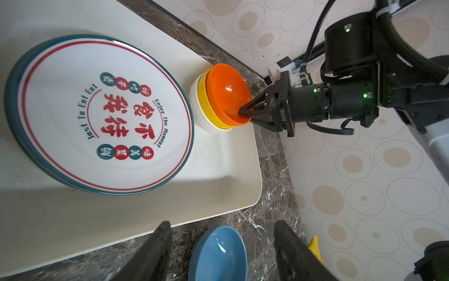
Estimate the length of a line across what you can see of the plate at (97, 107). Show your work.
True size ≈ 18.9 cm
Edges: (64, 184), (133, 47)
Apparent size = √((133 − 64)² + (184 − 47)²) = 153 px
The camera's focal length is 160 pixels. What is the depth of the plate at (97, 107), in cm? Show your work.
Distance = focal length × true size ÷ apparent size = 160 × 18.9 ÷ 153 = 19.8 cm
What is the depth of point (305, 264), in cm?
6.3
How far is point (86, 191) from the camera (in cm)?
15.9
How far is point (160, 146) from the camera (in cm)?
24.6
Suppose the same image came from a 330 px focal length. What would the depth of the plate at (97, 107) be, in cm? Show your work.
Distance = focal length × true size ÷ apparent size = 330 × 18.9 ÷ 153 = 40.8 cm
